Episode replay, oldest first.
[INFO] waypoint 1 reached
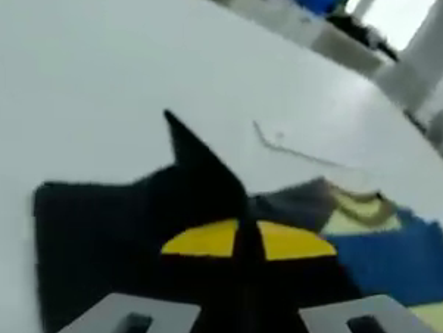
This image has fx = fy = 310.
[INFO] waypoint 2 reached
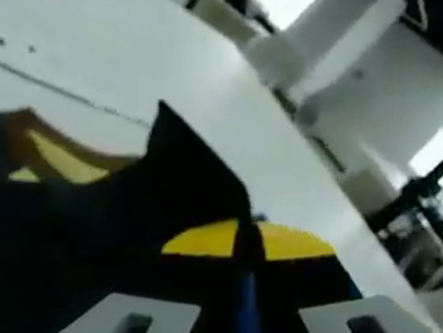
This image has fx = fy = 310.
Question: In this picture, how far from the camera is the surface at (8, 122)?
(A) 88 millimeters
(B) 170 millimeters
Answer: (B) 170 millimeters

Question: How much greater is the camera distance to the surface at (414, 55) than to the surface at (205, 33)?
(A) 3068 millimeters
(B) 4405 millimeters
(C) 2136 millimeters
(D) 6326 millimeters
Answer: (A) 3068 millimeters

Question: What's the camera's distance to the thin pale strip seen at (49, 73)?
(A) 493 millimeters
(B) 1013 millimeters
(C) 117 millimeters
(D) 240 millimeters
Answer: (D) 240 millimeters

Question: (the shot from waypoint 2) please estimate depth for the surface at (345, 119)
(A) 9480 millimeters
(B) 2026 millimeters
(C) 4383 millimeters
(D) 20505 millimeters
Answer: (C) 4383 millimeters

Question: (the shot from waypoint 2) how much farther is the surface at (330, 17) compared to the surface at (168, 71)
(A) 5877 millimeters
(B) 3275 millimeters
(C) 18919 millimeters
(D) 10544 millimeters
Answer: (B) 3275 millimeters

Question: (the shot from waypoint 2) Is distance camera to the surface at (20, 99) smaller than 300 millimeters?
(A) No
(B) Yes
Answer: (B) Yes

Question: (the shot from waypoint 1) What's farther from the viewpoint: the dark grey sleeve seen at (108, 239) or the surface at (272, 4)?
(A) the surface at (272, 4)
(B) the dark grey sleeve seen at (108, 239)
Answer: (A) the surface at (272, 4)

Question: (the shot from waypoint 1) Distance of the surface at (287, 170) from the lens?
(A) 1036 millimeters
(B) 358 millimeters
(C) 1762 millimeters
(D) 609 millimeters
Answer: (B) 358 millimeters

